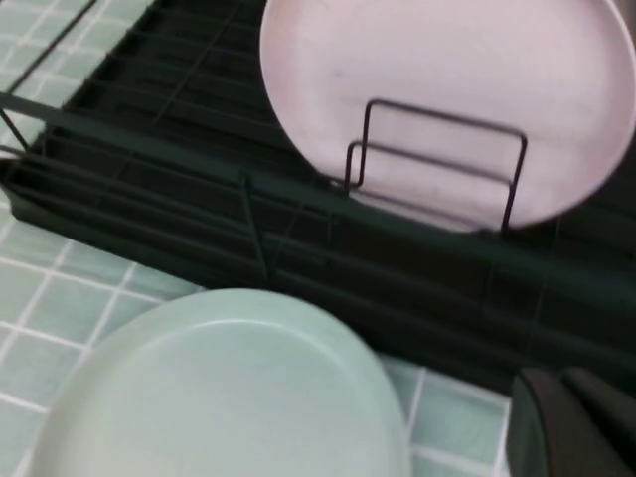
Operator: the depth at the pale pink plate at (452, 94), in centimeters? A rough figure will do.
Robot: About 35 cm from the camera.
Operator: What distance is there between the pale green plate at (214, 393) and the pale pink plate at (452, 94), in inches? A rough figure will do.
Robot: Best guess: 9 in.
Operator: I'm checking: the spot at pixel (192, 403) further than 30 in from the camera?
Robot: nope
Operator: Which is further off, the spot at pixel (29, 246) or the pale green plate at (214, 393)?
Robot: My answer is the spot at pixel (29, 246).
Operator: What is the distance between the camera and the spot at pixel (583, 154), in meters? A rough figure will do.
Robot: Maybe 0.33 m.
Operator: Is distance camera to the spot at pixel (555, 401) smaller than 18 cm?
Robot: yep
